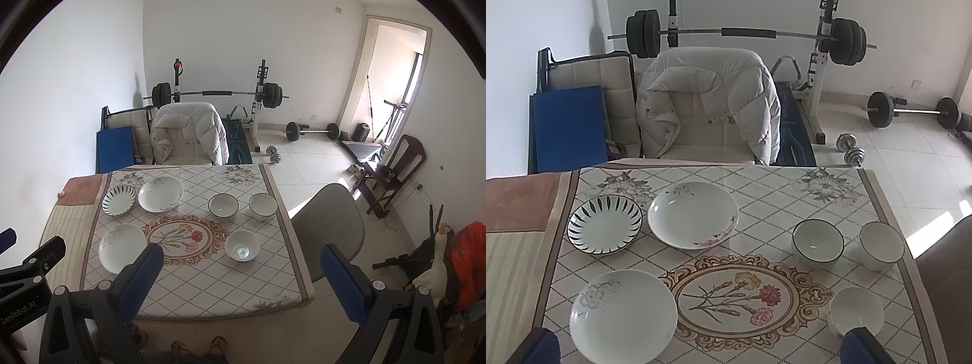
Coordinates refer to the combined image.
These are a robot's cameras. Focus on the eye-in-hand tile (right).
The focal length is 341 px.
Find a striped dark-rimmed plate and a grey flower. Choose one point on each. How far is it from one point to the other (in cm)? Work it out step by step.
Striped dark-rimmed plate: pixel (606, 224), depth ≈ 74.3 cm
Grey flower: pixel (622, 318), depth ≈ 59.4 cm
Difference across the image ≈ 18.8 cm
Depth difference = 74.3 − 59.4 = 14.9 cm
Straight-line distance = √(difference across the image² + depth difference²) = √(18.8² + 14.9²) = 24.0 cm
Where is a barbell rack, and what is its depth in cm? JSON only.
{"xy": [747, 33], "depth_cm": 180.1}
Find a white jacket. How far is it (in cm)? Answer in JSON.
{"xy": [708, 102], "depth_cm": 127.6}
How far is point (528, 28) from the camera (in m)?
1.030
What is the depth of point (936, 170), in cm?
199.0
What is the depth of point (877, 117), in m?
2.244
